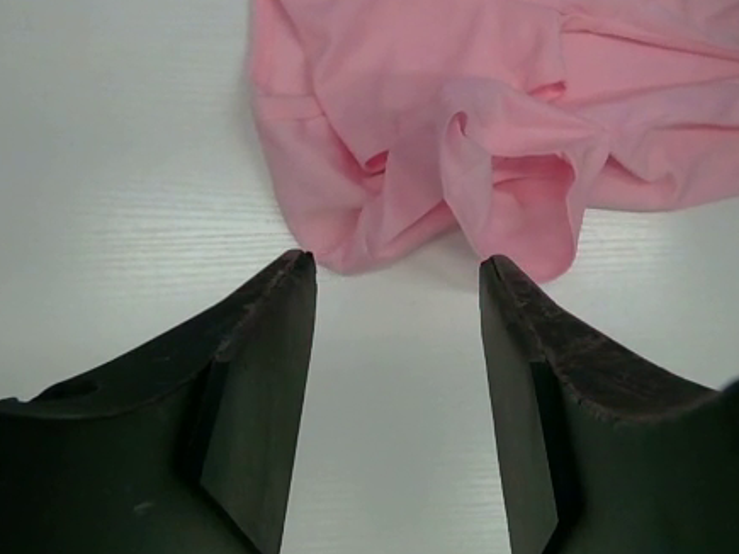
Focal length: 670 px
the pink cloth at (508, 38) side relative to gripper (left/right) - right
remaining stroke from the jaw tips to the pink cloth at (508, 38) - 24.5 cm
